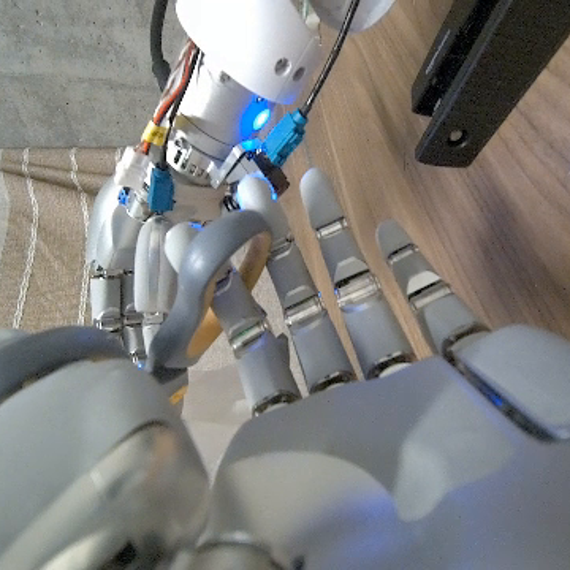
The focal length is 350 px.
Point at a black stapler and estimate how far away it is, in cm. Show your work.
Position in the image: (485, 72)
Endpoints: (440, 30), (524, 94)
Apparent size = √((524 − 440)² + (94 − 30)²) = 106 px
True size ≈ 5.6 cm
Distance = focal length × true size / apparent size = 350 × 5.6 / 106 = 18.5 cm
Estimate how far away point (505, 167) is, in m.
0.20
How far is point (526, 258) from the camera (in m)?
0.19
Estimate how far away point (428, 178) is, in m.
0.27
